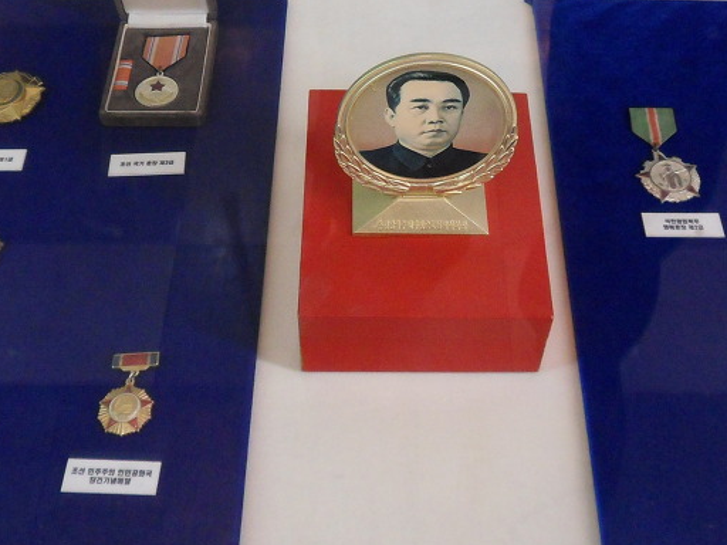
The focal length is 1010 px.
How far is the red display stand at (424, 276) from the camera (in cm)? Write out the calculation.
Opposite edges: (337, 90), (337, 371)
Actual size ~ 19.9 cm
Size in the image = 371 - 90 = 281 px
Distance from the camera = focal length * actual size / size in the image = 1010 * 19.9 / 281 = 71.5 cm
